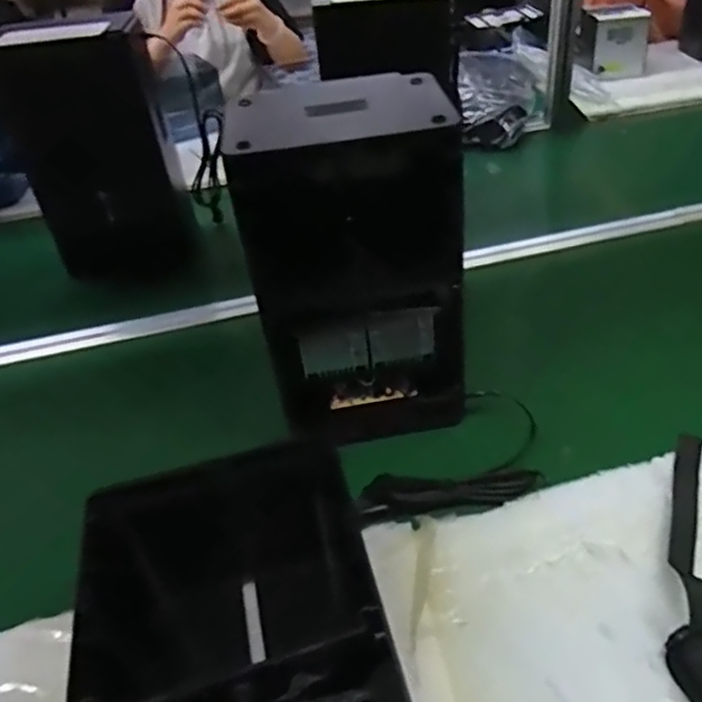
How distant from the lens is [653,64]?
1641mm

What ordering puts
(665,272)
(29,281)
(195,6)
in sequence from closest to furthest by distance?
(665,272) → (29,281) → (195,6)

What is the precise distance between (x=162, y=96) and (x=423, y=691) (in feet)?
4.317

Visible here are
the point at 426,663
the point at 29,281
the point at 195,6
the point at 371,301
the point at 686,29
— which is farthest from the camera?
the point at 686,29

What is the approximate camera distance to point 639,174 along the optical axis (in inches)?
54.31

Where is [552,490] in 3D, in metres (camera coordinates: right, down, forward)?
(0.196, 0.134, 0.633)

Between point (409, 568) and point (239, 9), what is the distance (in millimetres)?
1358

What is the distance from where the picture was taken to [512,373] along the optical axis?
116.3 centimetres

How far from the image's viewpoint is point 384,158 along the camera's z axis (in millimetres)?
587

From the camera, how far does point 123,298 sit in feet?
3.951

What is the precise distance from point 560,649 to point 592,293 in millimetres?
702

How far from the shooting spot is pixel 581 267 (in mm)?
1119

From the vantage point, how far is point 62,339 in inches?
37.66

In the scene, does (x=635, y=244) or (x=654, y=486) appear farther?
(x=635, y=244)

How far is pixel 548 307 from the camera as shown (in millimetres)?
1144

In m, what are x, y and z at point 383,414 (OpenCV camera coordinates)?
(0.039, 0.073, 0.767)

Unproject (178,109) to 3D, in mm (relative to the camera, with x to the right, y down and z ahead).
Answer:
(-389, -551, 1483)

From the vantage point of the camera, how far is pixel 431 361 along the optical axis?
0.721 metres

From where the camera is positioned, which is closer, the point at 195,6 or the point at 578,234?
the point at 578,234

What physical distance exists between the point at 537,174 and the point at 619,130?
207 mm

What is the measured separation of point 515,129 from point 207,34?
80.3 cm

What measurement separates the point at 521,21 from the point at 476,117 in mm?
428

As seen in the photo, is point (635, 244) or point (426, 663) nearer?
point (426, 663)
